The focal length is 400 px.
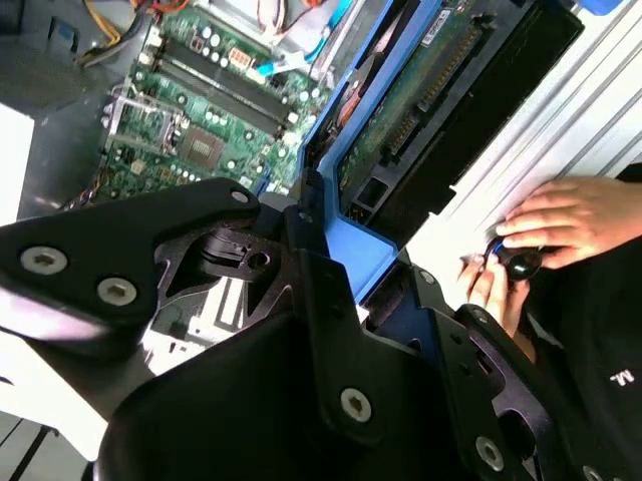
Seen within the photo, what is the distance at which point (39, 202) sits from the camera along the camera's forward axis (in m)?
0.34

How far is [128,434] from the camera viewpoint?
5.2 cm

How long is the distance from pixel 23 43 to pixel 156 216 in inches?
15.31

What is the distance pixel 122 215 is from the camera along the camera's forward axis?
0.08 m

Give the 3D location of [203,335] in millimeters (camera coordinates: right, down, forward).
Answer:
(-120, 100, 412)

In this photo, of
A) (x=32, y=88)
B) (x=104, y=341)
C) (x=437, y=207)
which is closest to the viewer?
(x=104, y=341)

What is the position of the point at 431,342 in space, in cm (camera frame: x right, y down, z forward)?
(2.7, 2.5, 9.5)

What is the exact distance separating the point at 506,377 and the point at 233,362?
0.243 ft

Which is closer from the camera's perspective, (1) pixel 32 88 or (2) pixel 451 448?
(2) pixel 451 448

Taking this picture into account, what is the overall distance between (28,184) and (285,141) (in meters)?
0.23

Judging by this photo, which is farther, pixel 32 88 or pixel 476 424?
pixel 32 88

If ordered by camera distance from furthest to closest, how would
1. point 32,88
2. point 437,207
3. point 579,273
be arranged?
point 579,273 > point 32,88 > point 437,207

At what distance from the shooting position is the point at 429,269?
1.755 feet

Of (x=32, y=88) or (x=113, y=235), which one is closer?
(x=113, y=235)

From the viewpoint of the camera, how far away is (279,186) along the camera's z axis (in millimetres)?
452

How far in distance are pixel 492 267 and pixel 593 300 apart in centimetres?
18.4

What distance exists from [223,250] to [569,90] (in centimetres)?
45.0

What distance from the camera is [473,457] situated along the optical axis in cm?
6.7

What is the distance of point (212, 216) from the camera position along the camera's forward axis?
0.10 metres

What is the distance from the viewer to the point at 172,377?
6.3 cm

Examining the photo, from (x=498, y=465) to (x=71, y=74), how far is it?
0.42 m

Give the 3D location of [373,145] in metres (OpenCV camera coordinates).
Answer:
(0.019, -0.032, 0.137)

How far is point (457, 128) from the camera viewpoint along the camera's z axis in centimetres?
11.7
